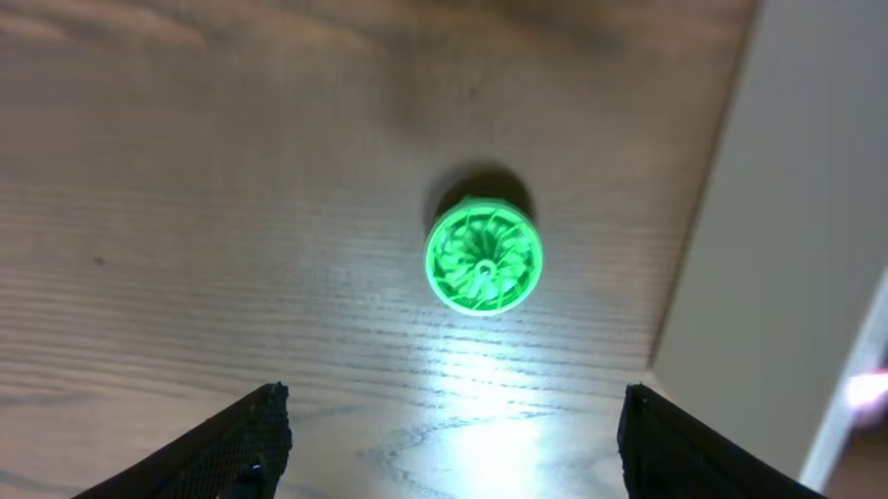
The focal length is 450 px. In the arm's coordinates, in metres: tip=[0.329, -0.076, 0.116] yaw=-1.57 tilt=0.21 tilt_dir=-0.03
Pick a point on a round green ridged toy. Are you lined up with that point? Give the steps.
Round green ridged toy: pixel (486, 244)
Spot straight below the gripper: (443, 268)
Gap right in the image: about 0.018 m
Gap up in the image: about 0.011 m
Image right, in the arm's axes = (cos(yaw), sin(yaw)) = (cos(-1.57), sin(-1.57)) = (0.001, -1.000)
Image up, in the arm's axes = (-sin(yaw), cos(yaw)) = (1.000, 0.001)
Move = gap right * image right + gap up * image up = 0.018 * (0.001, -1.000) + 0.011 * (1.000, 0.001) = (0.011, -0.018) m
Target = tip + move = (0.329, -0.076) + (0.011, -0.018) = (0.340, -0.094) m
Length of the move = sqrt(0.011^2 + (-0.018)^2) = 0.021 m
Lined up (within 0.02 m)? 0.021 >= 0.02, so no
